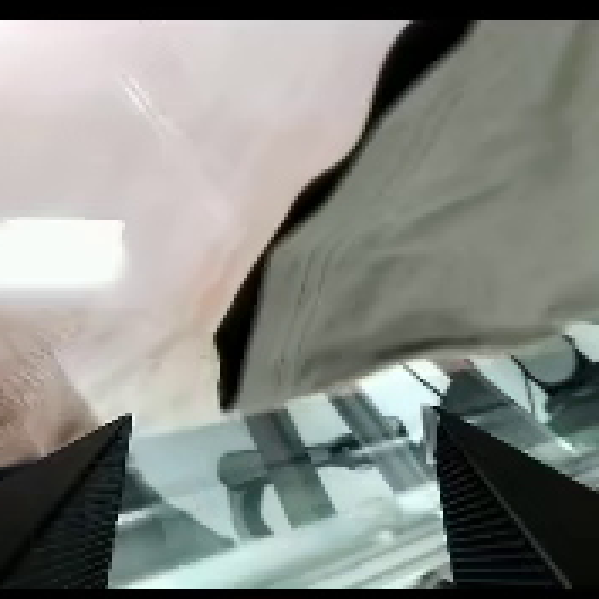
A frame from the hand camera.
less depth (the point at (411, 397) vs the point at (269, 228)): The point at (269, 228)
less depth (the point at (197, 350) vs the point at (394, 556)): The point at (197, 350)
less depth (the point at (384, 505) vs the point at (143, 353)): The point at (143, 353)
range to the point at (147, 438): 27.2 cm
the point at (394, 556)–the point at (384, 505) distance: 8.0 cm
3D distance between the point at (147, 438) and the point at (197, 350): 4.1 cm
